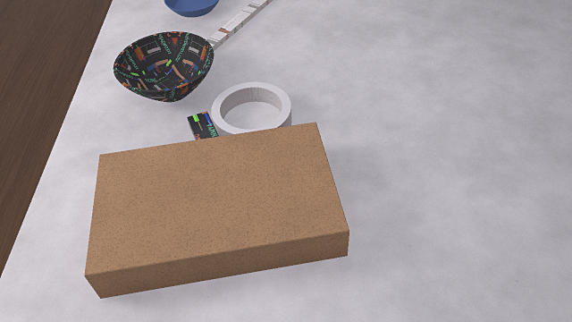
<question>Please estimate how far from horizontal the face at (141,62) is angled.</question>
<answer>52 deg.</answer>
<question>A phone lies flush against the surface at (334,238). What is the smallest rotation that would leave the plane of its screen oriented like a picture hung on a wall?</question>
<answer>1 deg.</answer>
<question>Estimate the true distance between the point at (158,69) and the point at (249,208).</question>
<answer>29.8 centimetres.</answer>
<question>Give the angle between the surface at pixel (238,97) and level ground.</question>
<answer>90 deg.</answer>
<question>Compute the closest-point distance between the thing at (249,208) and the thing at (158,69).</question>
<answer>8.2 centimetres.</answer>
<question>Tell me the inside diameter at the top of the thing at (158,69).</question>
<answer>11.9 centimetres.</answer>
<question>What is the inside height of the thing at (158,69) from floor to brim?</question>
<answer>4.4 centimetres.</answer>
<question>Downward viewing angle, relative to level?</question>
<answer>48 deg.</answer>
